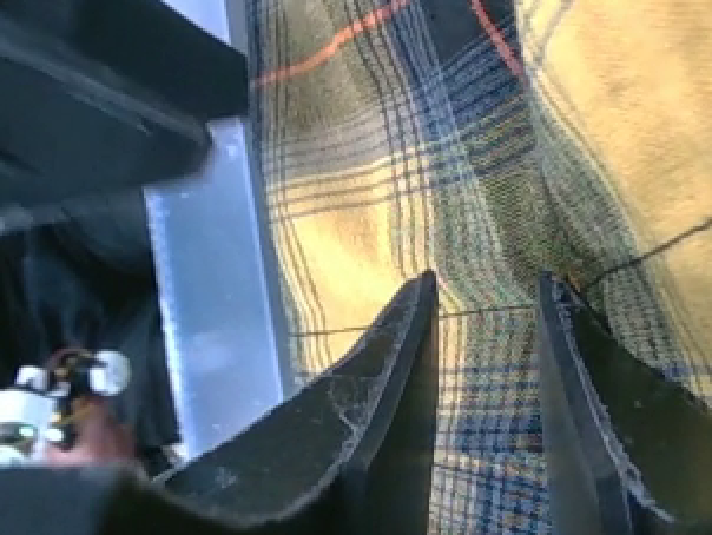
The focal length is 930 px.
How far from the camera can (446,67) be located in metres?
0.166

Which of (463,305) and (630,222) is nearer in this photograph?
(630,222)

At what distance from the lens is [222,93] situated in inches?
10.63

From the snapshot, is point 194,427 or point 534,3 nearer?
point 534,3

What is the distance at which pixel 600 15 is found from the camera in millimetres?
111

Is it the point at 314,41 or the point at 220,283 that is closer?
the point at 314,41

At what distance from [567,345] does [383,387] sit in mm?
26

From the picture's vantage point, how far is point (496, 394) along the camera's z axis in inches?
6.40

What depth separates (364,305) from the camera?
0.216m

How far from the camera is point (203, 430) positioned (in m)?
0.663

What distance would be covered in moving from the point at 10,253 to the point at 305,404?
1.055 m

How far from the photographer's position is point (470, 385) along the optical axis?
0.554 ft

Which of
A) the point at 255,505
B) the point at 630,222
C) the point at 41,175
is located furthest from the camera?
the point at 41,175

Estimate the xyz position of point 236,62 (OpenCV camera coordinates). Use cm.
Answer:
(-3.3, -5.9, 26.8)

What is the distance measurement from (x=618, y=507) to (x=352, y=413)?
1.27 inches

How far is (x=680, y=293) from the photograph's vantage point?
0.373ft

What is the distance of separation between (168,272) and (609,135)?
631 millimetres

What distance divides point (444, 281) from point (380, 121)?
39mm

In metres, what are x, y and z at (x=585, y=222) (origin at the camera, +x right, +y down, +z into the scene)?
(0.033, -0.006, 0.130)

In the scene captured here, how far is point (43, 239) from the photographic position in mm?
1057

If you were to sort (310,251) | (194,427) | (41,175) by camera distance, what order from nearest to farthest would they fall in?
(41,175)
(310,251)
(194,427)

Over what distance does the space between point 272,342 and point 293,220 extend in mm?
170

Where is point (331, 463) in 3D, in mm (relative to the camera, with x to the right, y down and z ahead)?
(-2, 17, 82)
